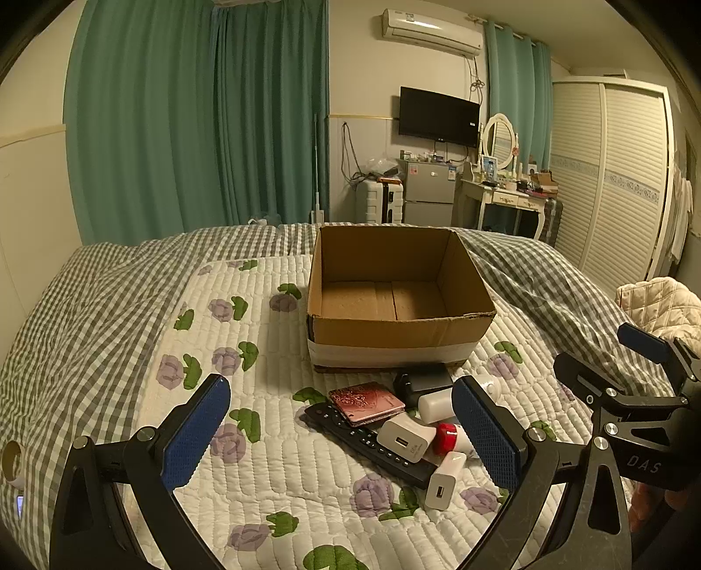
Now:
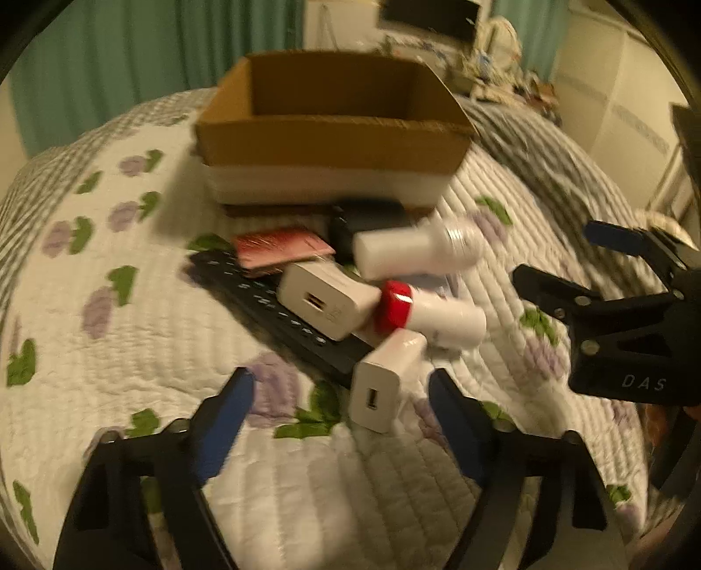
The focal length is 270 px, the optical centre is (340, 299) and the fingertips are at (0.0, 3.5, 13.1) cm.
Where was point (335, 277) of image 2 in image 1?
[411, 425]
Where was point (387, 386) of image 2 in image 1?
[449, 484]
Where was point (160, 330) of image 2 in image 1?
[292, 461]
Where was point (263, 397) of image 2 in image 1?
[370, 499]
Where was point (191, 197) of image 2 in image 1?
[284, 353]
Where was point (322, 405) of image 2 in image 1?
[406, 500]
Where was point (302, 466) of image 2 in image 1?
[403, 531]
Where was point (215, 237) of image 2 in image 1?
[313, 390]
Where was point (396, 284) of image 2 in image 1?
[447, 425]
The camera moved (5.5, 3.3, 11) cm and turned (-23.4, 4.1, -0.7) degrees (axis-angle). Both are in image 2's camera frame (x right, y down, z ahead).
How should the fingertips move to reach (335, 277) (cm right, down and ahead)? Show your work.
Same point in image 1: (411, 425)
Lens distortion: too large to triangulate
Depth ≈ 16.5 cm
Right of the camera = (x - centre x) · depth / focal length = (335 - 340) · 16.5 / 270 = -0.3 cm
Down from the camera = (y - centre y) · depth / focal length = (277 - 299) · 16.5 / 270 = -1.3 cm
From the fingertips = (right, down, depth) - fingertips = (-0.3, -1.3, 16.5) - (0.0, 3.5, 13.1) = (-0.3, -4.8, 3.4) cm
Between the fingers? no
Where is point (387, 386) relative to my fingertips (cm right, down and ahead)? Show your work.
Same point in image 1: (449, 484)
Lens distortion: too large to triangulate
Depth ≈ 12.6 cm
Right of the camera ≈ 2.3 cm
Down from the camera ≈ 4.2 cm
From the fingertips = (right, down, depth) - fingertips = (2.3, 4.2, 12.6) - (0.0, 3.5, 13.1) = (2.3, 0.7, -0.5) cm
Between the fingers? maybe
